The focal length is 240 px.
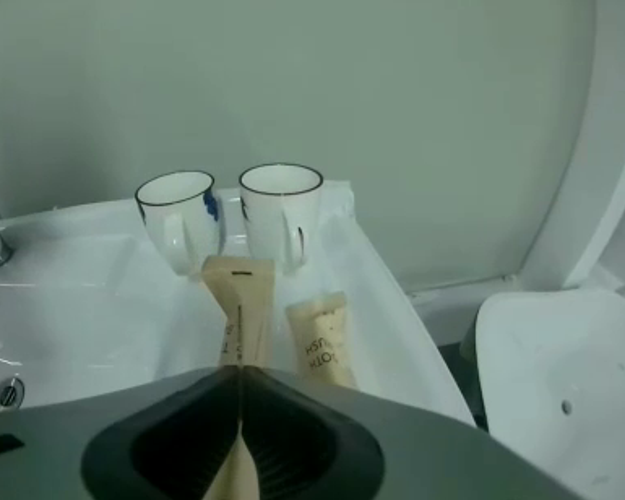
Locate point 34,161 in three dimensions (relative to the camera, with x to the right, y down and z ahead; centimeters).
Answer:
(-50.8, -17.3, 25.6)

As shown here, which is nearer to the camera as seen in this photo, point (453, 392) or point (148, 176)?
point (453, 392)

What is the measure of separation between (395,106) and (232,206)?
0.336 meters

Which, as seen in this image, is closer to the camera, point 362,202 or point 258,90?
point 258,90

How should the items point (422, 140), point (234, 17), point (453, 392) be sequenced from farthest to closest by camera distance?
point (422, 140) → point (234, 17) → point (453, 392)

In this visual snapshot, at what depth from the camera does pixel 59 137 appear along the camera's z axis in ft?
0.842

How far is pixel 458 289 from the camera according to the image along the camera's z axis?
2.439ft

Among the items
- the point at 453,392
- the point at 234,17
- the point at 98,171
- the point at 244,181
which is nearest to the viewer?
the point at 453,392

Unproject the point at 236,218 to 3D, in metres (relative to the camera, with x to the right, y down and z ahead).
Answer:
(-0.088, -0.037, 0.273)

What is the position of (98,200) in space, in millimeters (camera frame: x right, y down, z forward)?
(-400, -96, 345)

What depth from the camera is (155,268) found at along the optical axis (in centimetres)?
23.9

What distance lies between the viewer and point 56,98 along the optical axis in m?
0.220

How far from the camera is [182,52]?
0.865 feet

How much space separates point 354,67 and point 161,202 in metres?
0.355

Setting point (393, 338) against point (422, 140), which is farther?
point (422, 140)

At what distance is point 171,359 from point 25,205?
1.748 ft

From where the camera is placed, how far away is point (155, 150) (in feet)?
1.095

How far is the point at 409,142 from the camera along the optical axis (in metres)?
0.443

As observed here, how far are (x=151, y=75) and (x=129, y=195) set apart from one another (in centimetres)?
21.9

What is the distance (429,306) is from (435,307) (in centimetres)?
2.7

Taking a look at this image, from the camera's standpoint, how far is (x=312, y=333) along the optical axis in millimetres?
185

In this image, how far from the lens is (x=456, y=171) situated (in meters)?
0.506

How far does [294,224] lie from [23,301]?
1.120 feet
